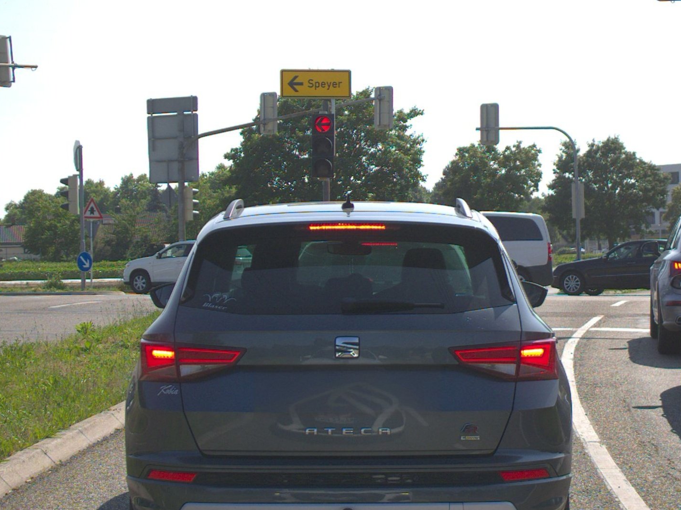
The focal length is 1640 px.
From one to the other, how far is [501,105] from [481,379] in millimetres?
47551

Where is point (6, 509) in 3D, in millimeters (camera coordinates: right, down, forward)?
(-1757, 1334, 8623)

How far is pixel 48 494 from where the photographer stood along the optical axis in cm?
913

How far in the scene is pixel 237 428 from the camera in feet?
19.9

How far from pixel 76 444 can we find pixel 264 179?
197 feet

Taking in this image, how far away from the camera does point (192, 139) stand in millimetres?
54652

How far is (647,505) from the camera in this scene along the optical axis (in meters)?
8.80

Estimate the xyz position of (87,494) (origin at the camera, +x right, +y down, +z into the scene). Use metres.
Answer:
(-1.41, 1.33, 9.13)

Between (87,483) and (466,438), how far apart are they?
13.3 ft

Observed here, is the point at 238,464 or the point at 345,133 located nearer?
the point at 238,464

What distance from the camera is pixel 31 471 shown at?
31.4 ft

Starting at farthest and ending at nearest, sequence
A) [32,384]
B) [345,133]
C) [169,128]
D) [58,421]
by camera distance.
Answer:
[345,133], [169,128], [32,384], [58,421]

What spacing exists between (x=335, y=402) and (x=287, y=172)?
68.5 m

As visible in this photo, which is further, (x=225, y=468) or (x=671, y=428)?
(x=671, y=428)

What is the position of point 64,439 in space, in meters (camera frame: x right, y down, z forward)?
(-1.80, 1.20, 10.70)

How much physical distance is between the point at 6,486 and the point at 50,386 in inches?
176

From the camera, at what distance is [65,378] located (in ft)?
44.0

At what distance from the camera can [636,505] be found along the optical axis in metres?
8.82

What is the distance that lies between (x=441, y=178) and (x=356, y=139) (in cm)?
527

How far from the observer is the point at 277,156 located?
230 feet

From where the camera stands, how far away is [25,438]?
10177mm

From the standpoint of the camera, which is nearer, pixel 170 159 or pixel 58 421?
pixel 58 421

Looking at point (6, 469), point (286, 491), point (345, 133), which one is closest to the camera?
point (286, 491)
